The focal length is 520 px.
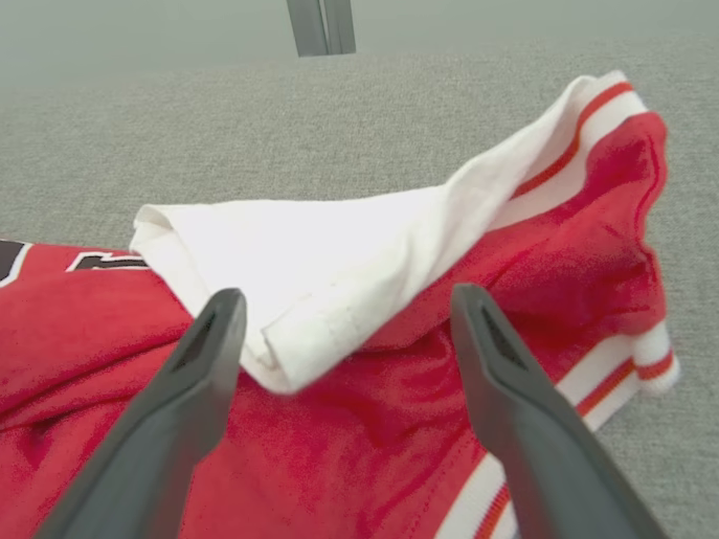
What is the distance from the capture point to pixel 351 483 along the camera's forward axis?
0.441 feet

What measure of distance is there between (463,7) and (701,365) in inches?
21.22

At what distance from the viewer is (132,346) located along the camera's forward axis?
0.140 metres

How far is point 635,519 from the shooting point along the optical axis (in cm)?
6.3

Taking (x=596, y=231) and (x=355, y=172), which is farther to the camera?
(x=355, y=172)

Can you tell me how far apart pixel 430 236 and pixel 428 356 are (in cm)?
4.1

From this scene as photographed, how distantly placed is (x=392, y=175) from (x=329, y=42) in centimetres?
47.3

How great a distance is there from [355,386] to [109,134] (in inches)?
9.18

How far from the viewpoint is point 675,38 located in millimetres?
309

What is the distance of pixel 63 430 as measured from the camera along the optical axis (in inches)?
5.35

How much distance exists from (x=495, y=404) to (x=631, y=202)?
0.065 m

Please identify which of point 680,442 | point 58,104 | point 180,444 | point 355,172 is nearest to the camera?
point 180,444

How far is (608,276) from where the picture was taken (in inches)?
4.84

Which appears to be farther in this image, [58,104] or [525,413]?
[58,104]

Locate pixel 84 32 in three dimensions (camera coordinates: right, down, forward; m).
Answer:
(-0.364, -0.314, 0.655)

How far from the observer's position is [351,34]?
622 mm

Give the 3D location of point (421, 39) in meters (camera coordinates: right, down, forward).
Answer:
(0.074, -0.274, 0.615)

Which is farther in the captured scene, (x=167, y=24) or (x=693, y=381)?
(x=167, y=24)

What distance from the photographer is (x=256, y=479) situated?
134 mm

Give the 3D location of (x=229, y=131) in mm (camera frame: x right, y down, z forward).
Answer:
(-70, -74, 274)

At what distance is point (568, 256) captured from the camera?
0.404 ft

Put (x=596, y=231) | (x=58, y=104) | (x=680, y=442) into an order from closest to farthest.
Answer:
(x=596, y=231)
(x=680, y=442)
(x=58, y=104)

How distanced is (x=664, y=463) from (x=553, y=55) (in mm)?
244
